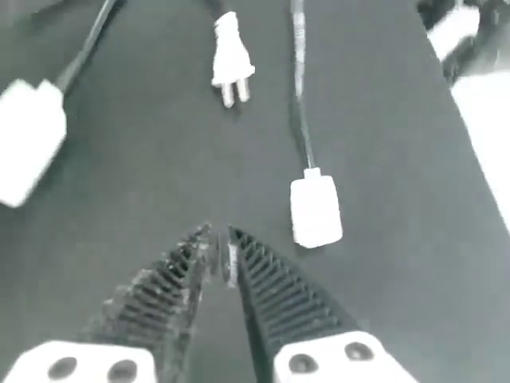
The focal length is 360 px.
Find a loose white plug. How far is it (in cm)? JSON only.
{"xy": [232, 54], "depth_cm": 23.0}
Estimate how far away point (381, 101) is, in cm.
29.7
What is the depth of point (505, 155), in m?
0.819
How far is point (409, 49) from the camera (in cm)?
30.0
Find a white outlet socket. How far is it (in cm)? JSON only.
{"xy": [316, 209], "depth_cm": 27.2}
